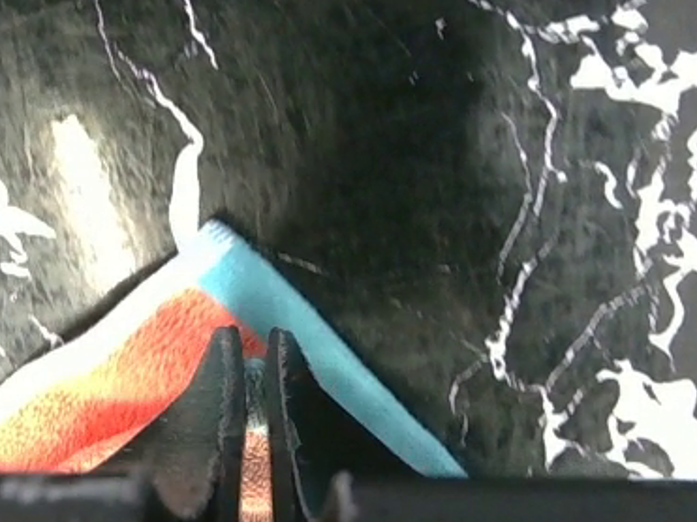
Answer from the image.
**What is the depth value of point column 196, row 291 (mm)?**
149mm

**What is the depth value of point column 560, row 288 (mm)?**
154mm

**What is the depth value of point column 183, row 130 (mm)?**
139mm

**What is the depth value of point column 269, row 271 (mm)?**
150mm

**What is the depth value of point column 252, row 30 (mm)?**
131mm

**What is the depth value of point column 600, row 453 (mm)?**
172mm

